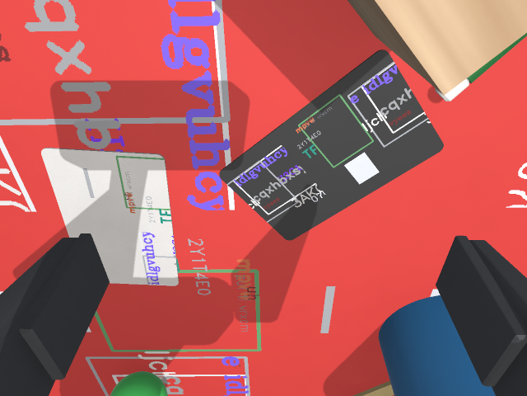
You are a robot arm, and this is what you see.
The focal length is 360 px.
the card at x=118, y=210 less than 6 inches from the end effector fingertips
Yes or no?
yes
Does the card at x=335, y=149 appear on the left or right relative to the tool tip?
right
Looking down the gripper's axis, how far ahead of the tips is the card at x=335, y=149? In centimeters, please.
8.0 centimeters
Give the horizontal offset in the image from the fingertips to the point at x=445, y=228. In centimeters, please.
right: 8.9 centimeters
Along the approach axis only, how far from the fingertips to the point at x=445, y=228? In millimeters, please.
81 millimeters
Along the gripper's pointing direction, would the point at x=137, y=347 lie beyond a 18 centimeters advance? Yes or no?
no
